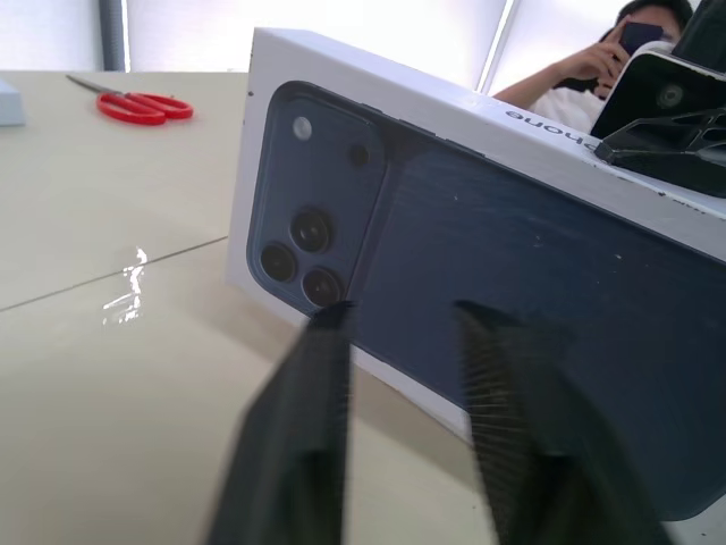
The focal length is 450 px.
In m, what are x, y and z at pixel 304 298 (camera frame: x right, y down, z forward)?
(-0.027, 0.011, 0.208)

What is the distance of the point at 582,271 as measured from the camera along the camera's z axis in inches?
5.67

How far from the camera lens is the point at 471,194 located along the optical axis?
0.499 feet

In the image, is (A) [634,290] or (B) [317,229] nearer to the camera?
(A) [634,290]

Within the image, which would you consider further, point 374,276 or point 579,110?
point 579,110

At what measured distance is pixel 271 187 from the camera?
0.637 ft

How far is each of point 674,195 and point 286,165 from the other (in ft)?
0.451

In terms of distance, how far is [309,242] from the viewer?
195 millimetres

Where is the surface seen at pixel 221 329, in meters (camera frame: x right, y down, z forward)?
(-0.072, 0.029, 0.229)

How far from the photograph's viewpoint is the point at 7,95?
14.28 inches

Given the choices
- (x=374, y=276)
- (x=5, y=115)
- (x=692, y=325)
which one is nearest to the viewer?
(x=692, y=325)

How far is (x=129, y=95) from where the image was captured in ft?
1.548

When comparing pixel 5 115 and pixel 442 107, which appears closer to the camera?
pixel 442 107

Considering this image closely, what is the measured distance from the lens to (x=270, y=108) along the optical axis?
180 millimetres

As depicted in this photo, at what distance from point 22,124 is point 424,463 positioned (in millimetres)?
429

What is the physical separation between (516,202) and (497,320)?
0.070 m

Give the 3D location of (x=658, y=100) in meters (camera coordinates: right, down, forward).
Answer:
(0.106, -0.062, 0.157)

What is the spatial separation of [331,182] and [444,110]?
54 millimetres

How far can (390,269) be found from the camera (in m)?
0.179

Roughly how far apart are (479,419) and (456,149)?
3.88 inches

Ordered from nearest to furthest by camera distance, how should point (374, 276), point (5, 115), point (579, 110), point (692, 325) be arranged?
point (692, 325)
point (374, 276)
point (5, 115)
point (579, 110)

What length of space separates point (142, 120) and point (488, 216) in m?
0.410

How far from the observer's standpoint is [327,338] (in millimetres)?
79
